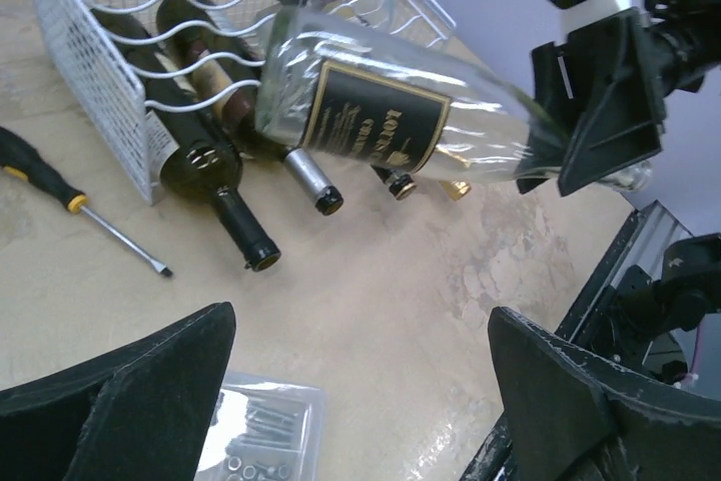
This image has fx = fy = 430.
[request] To make the centring error on the bottle at (x=197, y=159) worse, should the camera be rotated left or right?
[reply] right
[request] If the photo were mistakenly rotated 180 degrees and then flipped top-to-bottom, which side of centre would the rack at (x=100, y=77) be on, right or left?
[reply] right
[request] To tow the bottle at (x=197, y=159) further from the centre of the photo, which side of it should the rope be tied to, left or right?
[reply] left
[request] If the arm reached for the image centre instead of the rack at (x=100, y=77), which way would it need to shift to reach the rack at (x=100, y=77), left or right?
[reply] left
